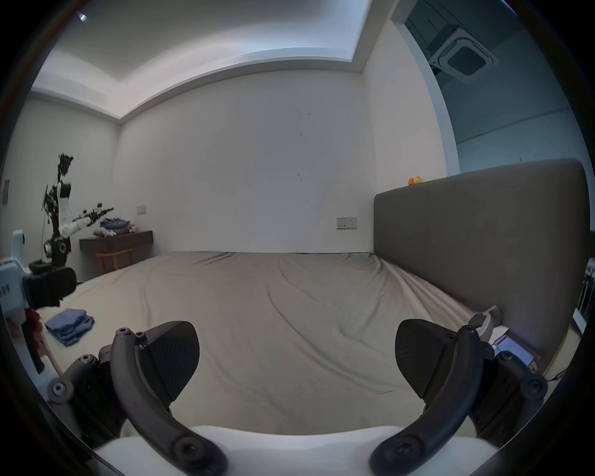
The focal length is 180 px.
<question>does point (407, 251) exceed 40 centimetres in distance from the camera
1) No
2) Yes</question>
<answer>2</answer>
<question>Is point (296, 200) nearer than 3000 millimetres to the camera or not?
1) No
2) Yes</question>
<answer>2</answer>
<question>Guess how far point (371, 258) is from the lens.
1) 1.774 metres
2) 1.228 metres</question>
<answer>2</answer>
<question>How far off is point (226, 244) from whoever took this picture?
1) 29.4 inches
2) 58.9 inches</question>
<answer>2</answer>
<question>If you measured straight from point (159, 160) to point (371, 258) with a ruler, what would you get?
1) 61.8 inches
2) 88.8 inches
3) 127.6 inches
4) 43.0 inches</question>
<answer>2</answer>
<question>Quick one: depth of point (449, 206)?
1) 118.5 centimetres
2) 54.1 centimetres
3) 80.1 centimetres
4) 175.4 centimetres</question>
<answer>2</answer>
